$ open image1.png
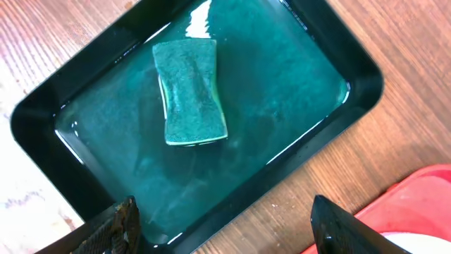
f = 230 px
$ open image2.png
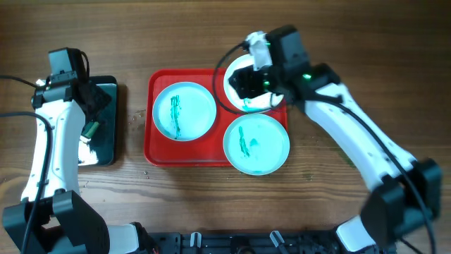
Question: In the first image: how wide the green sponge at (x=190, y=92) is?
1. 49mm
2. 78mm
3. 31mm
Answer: 1.

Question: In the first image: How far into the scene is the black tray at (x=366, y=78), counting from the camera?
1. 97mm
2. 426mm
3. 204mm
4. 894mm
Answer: 3.

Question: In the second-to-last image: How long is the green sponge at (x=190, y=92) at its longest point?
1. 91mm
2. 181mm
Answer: 1.

